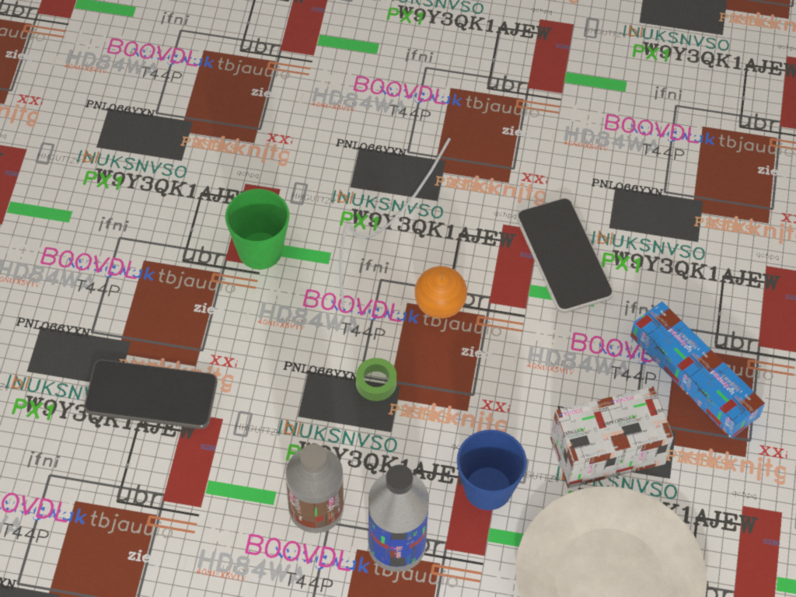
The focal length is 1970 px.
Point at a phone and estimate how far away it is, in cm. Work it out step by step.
Position in the image: (564, 255)
Endpoints: (538, 266), (591, 243)
Span in the image = sqrt((591 - 538)^2 + (266 - 243)^2) = 58 px
Real span: about 7.6 cm
Distance from the camera = focal length * real span / span in the image = 1970 * 7.6 / 58 = 258.1 cm
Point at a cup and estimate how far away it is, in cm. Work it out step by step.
Position in the image: (490, 468)
Endpoints: (483, 431), (504, 505)
Span in the image = sqrt((504 - 483)^2 + (505 - 431)^2) = 77 px
Real span: about 9.0 cm
Distance from the camera = focal length * real span / span in the image = 1970 * 9.0 / 77 = 230.3 cm
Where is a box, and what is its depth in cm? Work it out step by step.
Position in the image: (697, 369)
Endpoints: (643, 316), (750, 423)
Span in the image = sqrt((750 - 643)^2 + (423 - 316)^2) = 151 px
Real span: about 18.6 cm
Distance from the camera = focal length * real span / span in the image = 1970 * 18.6 / 151 = 242.7 cm
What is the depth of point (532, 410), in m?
2.409
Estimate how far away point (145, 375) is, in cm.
241.6
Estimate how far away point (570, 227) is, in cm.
253.4
